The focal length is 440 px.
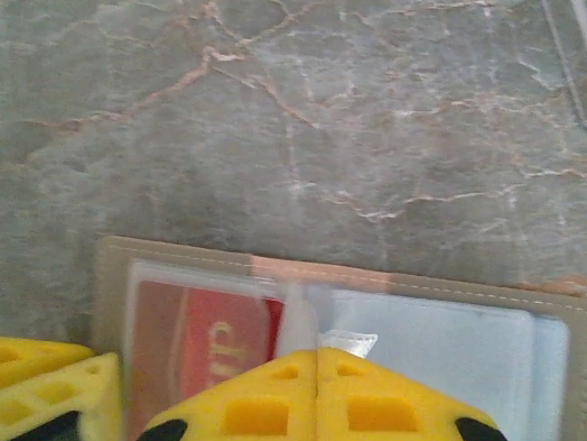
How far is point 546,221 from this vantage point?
11.9 cm

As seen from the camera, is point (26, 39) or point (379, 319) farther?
point (26, 39)

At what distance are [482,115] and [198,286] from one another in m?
0.102

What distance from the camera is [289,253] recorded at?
140 millimetres

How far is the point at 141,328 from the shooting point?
153 millimetres

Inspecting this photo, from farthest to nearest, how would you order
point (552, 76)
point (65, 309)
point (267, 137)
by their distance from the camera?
point (65, 309), point (267, 137), point (552, 76)

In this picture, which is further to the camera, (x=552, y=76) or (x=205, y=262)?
(x=205, y=262)

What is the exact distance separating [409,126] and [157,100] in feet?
0.280

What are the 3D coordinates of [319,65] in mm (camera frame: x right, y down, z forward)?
(8, -48, 135)

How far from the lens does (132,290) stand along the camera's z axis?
0.514ft

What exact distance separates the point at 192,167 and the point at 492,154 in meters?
0.095

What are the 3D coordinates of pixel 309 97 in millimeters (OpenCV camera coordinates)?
(5, -39, 136)

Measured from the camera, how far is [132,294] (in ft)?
0.514

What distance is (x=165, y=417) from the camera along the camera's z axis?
6.7 centimetres

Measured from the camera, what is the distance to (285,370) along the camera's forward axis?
3.24 inches

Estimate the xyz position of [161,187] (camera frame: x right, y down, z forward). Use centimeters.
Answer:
(-4.5, -1.1, 15.2)

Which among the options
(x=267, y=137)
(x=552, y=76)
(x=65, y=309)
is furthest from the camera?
(x=65, y=309)

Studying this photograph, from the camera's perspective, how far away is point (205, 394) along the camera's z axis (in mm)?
74

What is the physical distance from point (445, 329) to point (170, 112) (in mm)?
112

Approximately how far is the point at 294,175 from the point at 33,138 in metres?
0.102

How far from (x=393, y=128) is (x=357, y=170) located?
0.016 metres

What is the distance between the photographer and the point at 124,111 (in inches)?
6.09

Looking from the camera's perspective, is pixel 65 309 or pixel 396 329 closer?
pixel 396 329
